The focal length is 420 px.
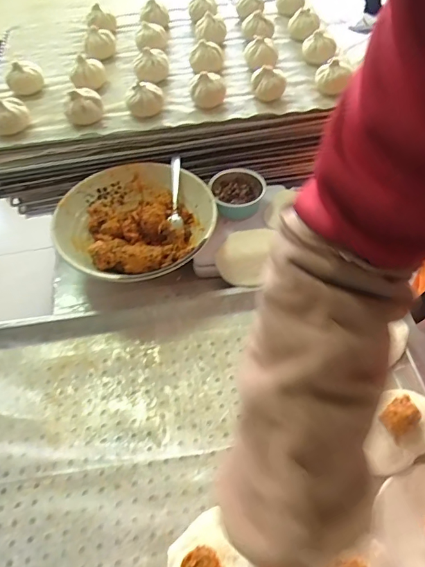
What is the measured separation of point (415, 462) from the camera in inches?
16.94

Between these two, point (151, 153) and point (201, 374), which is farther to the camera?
point (151, 153)

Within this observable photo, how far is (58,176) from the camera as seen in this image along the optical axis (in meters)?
0.632

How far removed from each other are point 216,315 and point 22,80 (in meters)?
0.455

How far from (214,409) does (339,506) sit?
253 millimetres

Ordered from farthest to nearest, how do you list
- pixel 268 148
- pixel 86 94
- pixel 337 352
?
pixel 268 148, pixel 86 94, pixel 337 352

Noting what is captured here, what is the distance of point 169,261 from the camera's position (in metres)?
0.562

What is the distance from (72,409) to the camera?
50.0 centimetres

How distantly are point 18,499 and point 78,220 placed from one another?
0.348m

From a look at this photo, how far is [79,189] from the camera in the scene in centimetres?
60.8

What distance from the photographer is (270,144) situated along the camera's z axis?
0.669m

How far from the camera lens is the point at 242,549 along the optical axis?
0.768 ft

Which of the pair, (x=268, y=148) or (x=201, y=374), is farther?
(x=268, y=148)

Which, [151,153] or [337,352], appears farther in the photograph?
[151,153]

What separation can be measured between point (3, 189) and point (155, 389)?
14.65 inches

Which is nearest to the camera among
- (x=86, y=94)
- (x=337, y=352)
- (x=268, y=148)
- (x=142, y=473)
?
(x=337, y=352)

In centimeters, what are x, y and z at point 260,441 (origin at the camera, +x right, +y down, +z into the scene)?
(3.0, 9.7, 25.4)

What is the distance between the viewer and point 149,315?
55.1 cm

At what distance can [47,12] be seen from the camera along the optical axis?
0.864m

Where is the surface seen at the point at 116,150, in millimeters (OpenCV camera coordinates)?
(-140, -197, 621)

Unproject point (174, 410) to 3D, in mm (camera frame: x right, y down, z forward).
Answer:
(-44, 149, 493)

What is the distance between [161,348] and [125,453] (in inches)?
5.20

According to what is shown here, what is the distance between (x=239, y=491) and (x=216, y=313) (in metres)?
0.319
